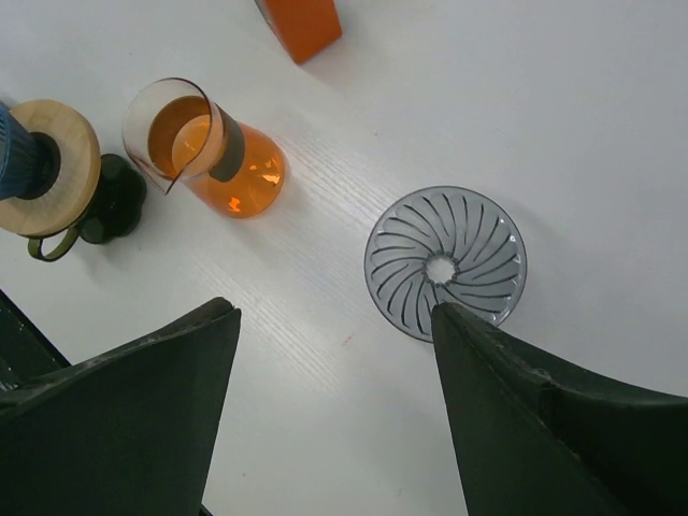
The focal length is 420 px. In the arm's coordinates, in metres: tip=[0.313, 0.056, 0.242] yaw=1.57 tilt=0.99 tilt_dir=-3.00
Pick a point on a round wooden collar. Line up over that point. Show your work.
Round wooden collar: at (44, 215)
Spot straight below the gripper: (382, 303)
Error right in the picture ~ -0.283 m
Error up in the picture ~ 0.072 m
Picture right, in the arm's axes = (cos(yaw), sin(yaw)) = (cos(1.57), sin(1.57)) = (0.001, 1.000)
Picture up, in the arm's axes = (-sin(yaw), cos(yaw)) = (-1.000, 0.001)
Move = error right * picture right + error up * picture up = -0.283 * (0.001, 1.000) + 0.072 * (-1.000, 0.001) = (-0.072, -0.283) m
Target = tip + move = (0.313, 0.056) + (-0.072, -0.283) = (0.241, -0.227) m
Distance to move = sqrt((-0.072)**2 + (-0.283)**2) = 0.292 m
Lined up before moving (within 0.02 m)? 0.292 >= 0.02, so no
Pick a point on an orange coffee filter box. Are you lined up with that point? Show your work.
Orange coffee filter box: at (306, 26)
Spot straight below the gripper: (382, 303)
Error right in the picture ~ -0.071 m
Error up in the picture ~ 0.247 m
Picture right, in the arm's axes = (cos(yaw), sin(yaw)) = (cos(1.57), sin(1.57)) = (0.001, 1.000)
Picture up, in the arm's axes = (-sin(yaw), cos(yaw)) = (-1.000, 0.001)
Move = error right * picture right + error up * picture up = -0.071 * (0.001, 1.000) + 0.247 * (-1.000, 0.001) = (-0.247, -0.071) m
Target = tip + move = (0.313, 0.056) + (-0.247, -0.071) = (0.066, -0.015) m
Distance to move = sqrt((-0.247)**2 + (-0.071)**2) = 0.257 m
Lined up (within 0.02 m)? 0.257 >= 0.02, so no
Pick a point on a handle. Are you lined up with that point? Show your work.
Handle: at (68, 242)
Spot straight below the gripper: (382, 303)
Error right in the picture ~ -0.307 m
Error up in the picture ~ 0.056 m
Picture right, in the arm's axes = (cos(yaw), sin(yaw)) = (cos(1.57), sin(1.57)) = (0.001, 1.000)
Picture up, in the arm's axes = (-sin(yaw), cos(yaw)) = (-1.000, 0.001)
Move = error right * picture right + error up * picture up = -0.307 * (0.001, 1.000) + 0.056 * (-1.000, 0.001) = (-0.056, -0.307) m
Target = tip + move = (0.313, 0.056) + (-0.056, -0.307) = (0.257, -0.251) m
Distance to move = sqrt((-0.056)**2 + (-0.307)**2) = 0.312 m
Lined up (within 0.02 m)? 0.312 >= 0.02, so no
